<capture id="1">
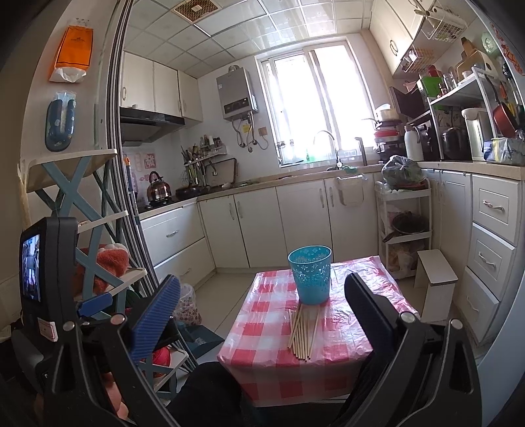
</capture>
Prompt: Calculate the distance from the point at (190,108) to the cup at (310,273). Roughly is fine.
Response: About 7 feet apart.

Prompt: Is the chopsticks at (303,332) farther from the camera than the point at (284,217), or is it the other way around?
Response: The point at (284,217), I'd say.

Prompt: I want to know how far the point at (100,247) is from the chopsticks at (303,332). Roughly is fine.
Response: Estimated: 2 feet.

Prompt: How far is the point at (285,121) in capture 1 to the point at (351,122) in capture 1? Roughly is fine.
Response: 2 feet or so.

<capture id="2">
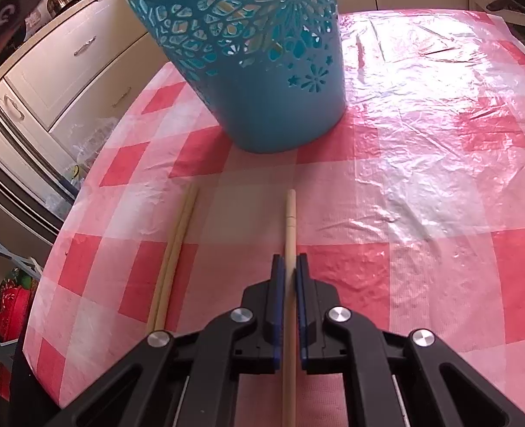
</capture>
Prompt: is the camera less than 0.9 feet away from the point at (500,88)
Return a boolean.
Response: true

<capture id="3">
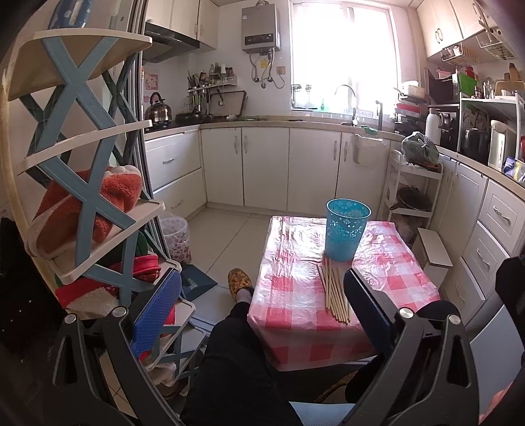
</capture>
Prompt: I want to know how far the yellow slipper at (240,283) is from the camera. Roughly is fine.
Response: The camera is 3 feet from the yellow slipper at (240,283).

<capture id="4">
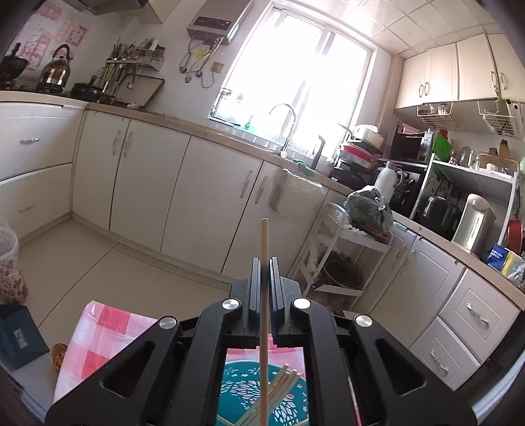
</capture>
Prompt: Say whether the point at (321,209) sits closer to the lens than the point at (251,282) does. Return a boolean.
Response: false

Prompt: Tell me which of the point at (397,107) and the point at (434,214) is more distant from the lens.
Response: The point at (397,107), I'd say.

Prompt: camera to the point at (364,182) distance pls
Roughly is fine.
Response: I'd say 4 feet.

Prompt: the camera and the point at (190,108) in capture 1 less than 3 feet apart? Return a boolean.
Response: false

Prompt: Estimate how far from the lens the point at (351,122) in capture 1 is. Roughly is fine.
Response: Somewhere near 6 feet.

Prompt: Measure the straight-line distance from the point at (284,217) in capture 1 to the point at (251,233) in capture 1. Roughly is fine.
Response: Around 1 foot.

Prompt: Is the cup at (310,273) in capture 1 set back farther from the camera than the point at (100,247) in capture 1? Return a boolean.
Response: true

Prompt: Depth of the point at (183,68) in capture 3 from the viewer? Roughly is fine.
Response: 6 feet from the camera.

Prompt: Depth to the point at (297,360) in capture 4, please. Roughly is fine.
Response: I'd estimate 1 foot.

